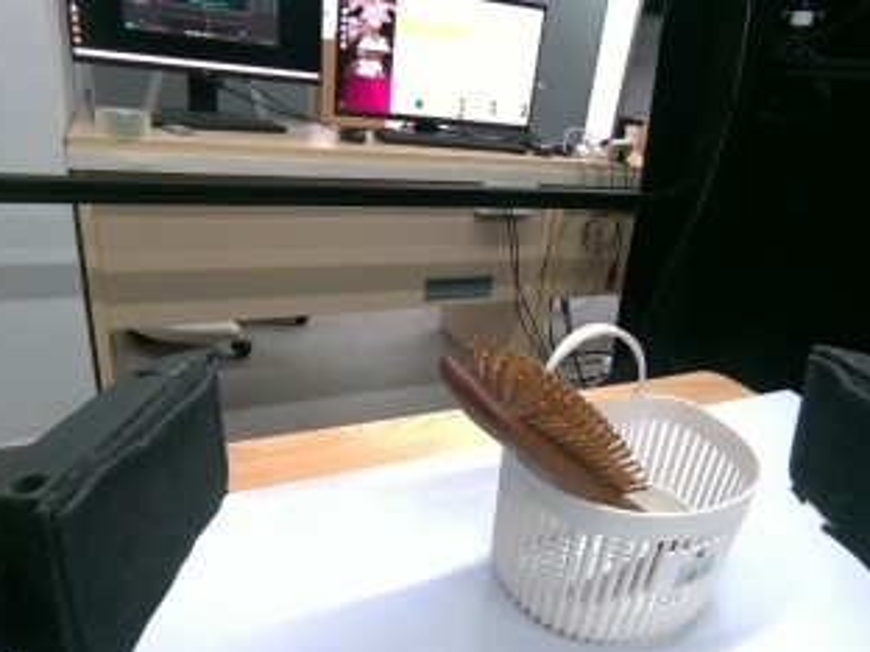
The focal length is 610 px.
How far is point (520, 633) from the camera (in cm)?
35.1
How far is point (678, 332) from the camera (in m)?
1.57
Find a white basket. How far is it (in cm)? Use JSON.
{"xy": [606, 569], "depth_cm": 32.3}
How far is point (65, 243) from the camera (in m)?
1.22
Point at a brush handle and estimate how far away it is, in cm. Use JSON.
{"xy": [511, 433], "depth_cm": 27.3}
